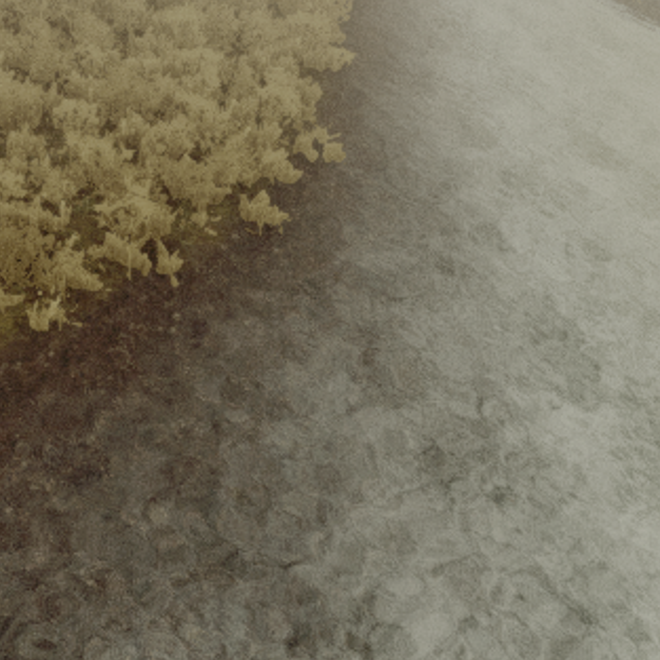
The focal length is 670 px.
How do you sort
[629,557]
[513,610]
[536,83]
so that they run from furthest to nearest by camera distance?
[536,83], [629,557], [513,610]

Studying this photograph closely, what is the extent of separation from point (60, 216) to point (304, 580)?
408 cm

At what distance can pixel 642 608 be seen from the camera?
21.4 ft

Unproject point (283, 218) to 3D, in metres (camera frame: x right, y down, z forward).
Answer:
(-0.52, -1.29, 7.53)

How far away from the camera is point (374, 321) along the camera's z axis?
7.28 meters

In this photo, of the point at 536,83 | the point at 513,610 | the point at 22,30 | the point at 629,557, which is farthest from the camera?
the point at 536,83

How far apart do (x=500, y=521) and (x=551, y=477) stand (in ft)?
2.81

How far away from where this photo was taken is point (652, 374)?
332 inches

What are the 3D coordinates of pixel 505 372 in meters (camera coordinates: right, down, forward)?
(1.95, 0.43, 7.55)

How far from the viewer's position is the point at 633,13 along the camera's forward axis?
52.4 feet

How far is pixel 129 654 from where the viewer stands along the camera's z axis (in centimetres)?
494

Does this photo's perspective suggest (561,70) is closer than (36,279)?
No

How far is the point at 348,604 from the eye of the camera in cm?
561

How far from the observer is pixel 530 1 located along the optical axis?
1434 cm

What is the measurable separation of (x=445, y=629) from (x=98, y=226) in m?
4.73

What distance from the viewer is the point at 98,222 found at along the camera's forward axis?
6.76 meters

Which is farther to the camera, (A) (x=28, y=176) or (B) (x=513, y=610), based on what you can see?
(A) (x=28, y=176)

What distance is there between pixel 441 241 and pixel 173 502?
4.60 meters

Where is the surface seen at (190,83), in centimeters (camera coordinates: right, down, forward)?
(-170, -304, 799)

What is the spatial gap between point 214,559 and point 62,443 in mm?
1479

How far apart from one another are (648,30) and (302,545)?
16118 mm

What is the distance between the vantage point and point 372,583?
18.9 ft

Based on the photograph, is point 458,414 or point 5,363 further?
point 458,414
